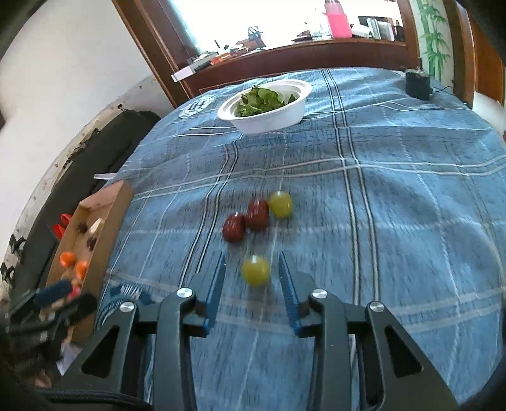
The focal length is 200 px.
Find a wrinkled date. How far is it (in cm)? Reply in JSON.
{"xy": [234, 227], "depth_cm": 17.5}
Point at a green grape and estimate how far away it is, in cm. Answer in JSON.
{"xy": [255, 268], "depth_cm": 14.0}
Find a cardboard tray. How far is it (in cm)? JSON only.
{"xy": [107, 199], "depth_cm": 33.6}
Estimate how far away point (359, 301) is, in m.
0.109
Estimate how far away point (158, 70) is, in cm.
101.2
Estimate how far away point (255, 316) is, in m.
0.131
